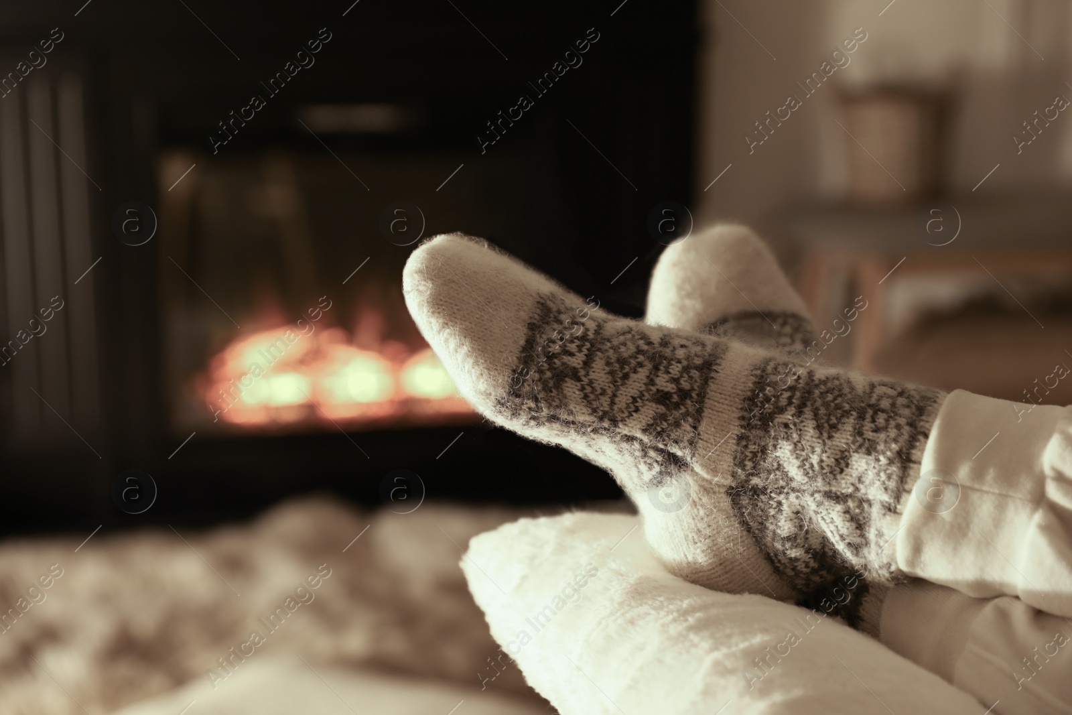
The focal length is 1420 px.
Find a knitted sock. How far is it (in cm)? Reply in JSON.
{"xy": [682, 409], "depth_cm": 81.0}
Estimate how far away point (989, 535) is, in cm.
75.8
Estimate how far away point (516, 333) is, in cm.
82.1
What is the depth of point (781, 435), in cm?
79.5
